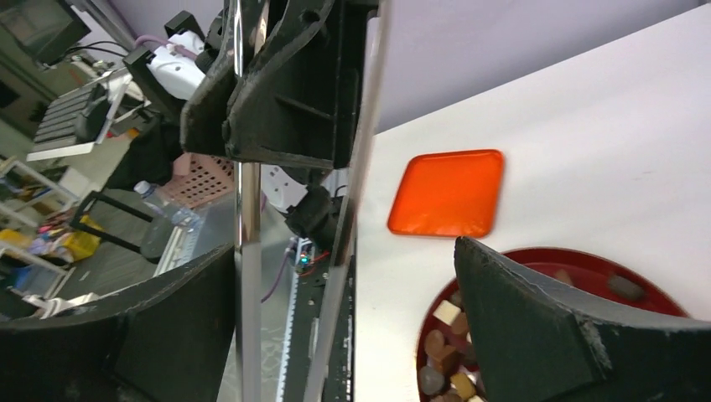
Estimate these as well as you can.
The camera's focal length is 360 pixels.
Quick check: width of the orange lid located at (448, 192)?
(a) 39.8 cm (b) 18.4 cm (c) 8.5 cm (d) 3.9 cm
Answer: b
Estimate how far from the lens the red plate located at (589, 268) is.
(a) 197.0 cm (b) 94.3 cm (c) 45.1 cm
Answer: c
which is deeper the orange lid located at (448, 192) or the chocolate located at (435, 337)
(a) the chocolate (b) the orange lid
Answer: b
